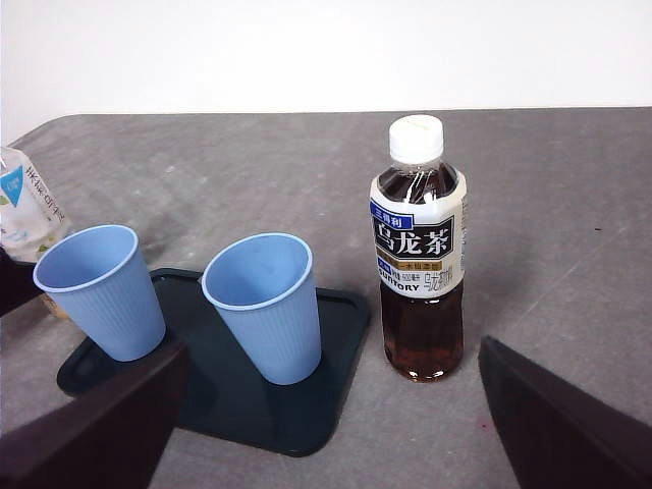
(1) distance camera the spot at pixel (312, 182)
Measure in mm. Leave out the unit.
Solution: 628
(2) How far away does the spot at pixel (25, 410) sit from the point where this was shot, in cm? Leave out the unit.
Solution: 41.0
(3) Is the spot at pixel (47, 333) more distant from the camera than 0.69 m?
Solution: No.
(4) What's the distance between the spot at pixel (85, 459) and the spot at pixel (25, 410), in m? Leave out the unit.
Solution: 0.420
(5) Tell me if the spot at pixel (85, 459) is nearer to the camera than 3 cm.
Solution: No.
